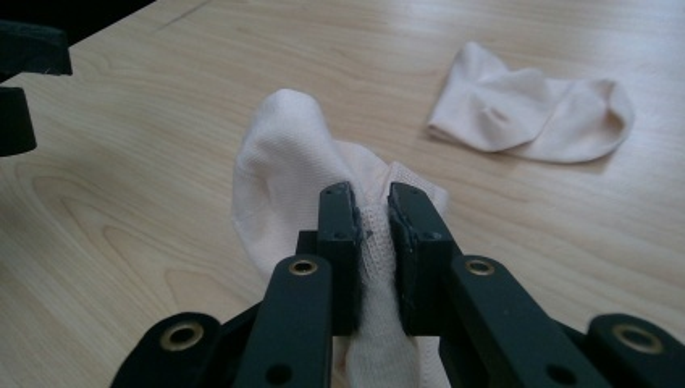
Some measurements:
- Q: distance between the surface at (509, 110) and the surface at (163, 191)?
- 220 mm.
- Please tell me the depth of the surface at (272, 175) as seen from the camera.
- 102 mm.
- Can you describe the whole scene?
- Two black gripper fingers with brass-coloured fittings hold a pale, knitted sock in the foreground. A second pale, sock-like item lies on the light wood-grain surface towards the upper right. Part of another black object with two prongs, like a second gripper, reaches in from the upper left.
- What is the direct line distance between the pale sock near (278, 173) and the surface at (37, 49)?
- 178 mm.
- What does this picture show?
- A black gripper is pinching a pale sock above a light wooden surface, with another pale piece of fabric lying nearby.
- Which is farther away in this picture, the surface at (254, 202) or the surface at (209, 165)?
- The surface at (209, 165).
